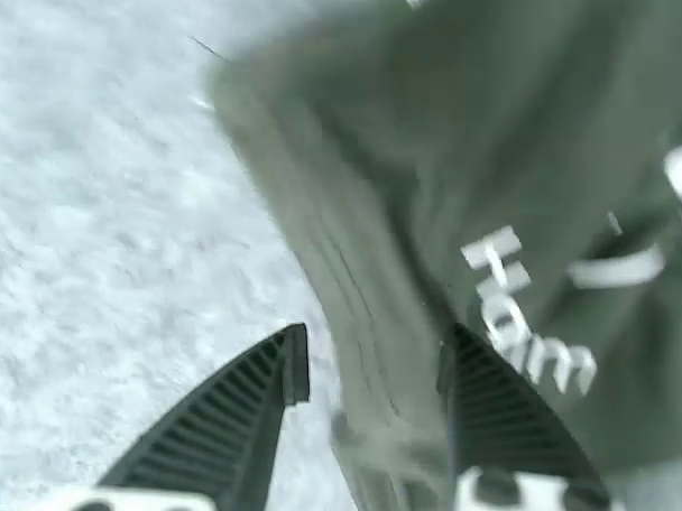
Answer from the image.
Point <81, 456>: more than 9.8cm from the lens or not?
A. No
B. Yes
B
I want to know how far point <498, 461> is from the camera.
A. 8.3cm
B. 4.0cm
A
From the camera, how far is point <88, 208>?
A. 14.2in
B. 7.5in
B
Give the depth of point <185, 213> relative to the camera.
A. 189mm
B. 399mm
A
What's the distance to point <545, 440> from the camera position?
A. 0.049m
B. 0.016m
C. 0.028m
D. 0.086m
D
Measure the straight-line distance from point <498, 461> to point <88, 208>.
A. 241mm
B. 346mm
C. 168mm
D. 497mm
C
